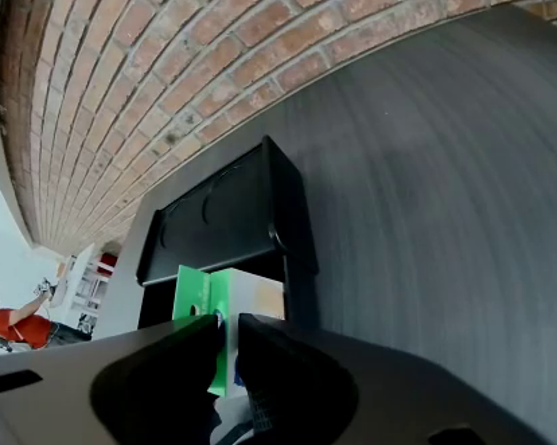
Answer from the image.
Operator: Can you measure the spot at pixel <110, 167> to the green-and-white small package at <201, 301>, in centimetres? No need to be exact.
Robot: A string stretched from the spot at pixel <110, 167> to the green-and-white small package at <201, 301> would measure 76 cm.
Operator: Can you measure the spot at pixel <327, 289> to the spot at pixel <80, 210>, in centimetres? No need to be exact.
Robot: A string stretched from the spot at pixel <327, 289> to the spot at pixel <80, 210> would measure 139 cm.
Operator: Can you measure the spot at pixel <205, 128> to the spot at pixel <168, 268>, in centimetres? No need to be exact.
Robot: A string stretched from the spot at pixel <205, 128> to the spot at pixel <168, 268> would measure 38 cm.
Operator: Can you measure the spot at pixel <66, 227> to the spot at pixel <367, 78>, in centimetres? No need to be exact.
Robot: A string stretched from the spot at pixel <66, 227> to the spot at pixel <367, 78> would measure 210 cm.
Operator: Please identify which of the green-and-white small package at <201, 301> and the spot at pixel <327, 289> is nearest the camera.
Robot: From the camera's viewpoint, the closer of the green-and-white small package at <201, 301> and the spot at pixel <327, 289> is the green-and-white small package at <201, 301>.
